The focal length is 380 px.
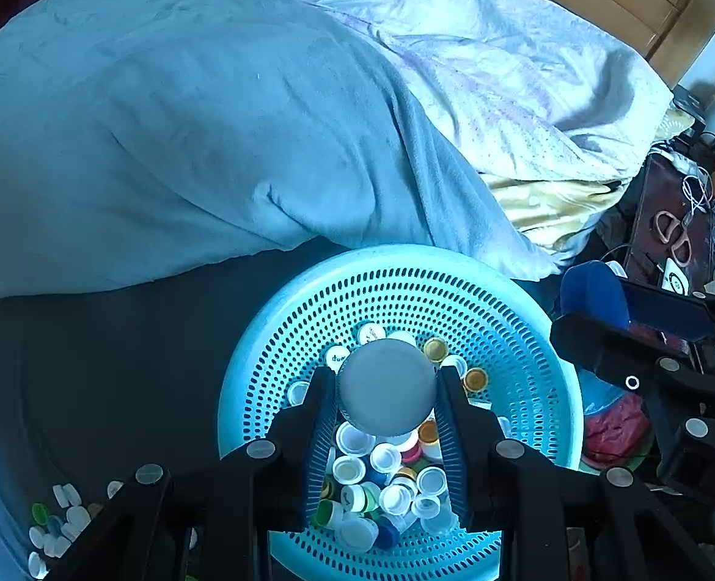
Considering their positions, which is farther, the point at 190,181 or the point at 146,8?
the point at 146,8

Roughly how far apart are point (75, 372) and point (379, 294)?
0.405m

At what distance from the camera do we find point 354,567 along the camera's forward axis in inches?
10.80

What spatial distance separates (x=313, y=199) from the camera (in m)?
0.394

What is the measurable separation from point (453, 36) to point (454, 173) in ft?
1.057

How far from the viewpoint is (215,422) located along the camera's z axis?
388mm

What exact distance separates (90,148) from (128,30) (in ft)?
1.086

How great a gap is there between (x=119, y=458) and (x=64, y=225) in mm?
316

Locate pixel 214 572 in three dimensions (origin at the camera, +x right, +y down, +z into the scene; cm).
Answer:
(-2.4, 4.5, 4.4)

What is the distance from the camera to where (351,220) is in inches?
15.70

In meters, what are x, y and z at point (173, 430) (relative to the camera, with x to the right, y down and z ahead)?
(-0.215, 0.162, 0.377)

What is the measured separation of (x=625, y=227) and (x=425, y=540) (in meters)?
0.576

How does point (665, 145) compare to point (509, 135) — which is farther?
point (665, 145)

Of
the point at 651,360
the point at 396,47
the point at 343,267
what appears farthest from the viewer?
the point at 396,47

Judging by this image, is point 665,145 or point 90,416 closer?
point 90,416

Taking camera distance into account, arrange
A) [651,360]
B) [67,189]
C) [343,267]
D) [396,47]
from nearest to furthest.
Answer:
[651,360], [343,267], [67,189], [396,47]

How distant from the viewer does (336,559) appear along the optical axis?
27.8 centimetres

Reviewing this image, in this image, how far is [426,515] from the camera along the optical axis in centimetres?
32.9

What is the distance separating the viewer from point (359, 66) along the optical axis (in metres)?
0.429

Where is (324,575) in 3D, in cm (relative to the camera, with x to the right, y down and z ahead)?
(-3.2, 24.4, 25.4)

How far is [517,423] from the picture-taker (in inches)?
13.73

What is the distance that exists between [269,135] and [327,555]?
44.7cm

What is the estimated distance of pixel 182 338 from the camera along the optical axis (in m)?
0.420
